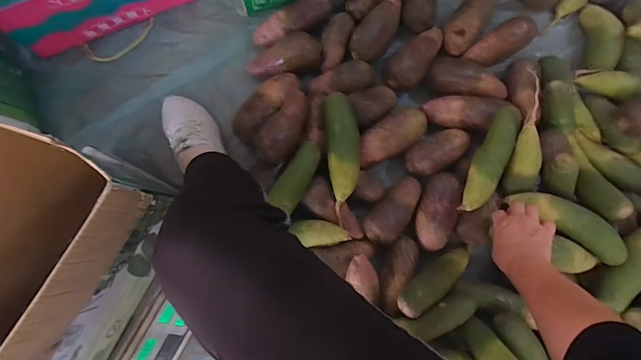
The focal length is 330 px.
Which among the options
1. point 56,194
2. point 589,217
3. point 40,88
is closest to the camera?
point 56,194

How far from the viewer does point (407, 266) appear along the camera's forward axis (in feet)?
1.96

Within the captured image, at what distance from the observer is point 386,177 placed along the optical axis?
692mm

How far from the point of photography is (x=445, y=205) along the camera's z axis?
0.61 m

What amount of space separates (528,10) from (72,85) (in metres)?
0.98

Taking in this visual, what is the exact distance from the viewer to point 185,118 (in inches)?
24.54

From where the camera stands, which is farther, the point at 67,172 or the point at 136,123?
the point at 136,123

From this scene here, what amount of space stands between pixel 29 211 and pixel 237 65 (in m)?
0.45

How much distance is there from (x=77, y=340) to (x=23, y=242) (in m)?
0.14

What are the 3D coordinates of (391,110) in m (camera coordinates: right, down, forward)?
(0.139, -0.135, 0.650)

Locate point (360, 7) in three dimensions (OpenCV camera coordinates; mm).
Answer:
(83, -356, 689)

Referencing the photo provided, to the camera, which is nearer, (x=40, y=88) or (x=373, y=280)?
(x=373, y=280)

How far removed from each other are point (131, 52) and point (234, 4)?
0.784ft

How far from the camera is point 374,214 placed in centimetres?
61.3

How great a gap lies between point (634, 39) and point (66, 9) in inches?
43.25

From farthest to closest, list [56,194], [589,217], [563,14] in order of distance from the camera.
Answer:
1. [563,14]
2. [589,217]
3. [56,194]

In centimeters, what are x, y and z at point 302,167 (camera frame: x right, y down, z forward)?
(-3.2, -2.2, 58.5)

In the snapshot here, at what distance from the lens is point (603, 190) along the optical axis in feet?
1.86

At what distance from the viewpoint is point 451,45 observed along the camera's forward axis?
691 mm

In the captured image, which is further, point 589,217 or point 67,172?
point 589,217

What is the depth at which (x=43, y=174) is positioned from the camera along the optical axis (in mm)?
386

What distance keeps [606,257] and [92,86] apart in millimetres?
1007

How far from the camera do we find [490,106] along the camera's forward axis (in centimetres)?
65.5
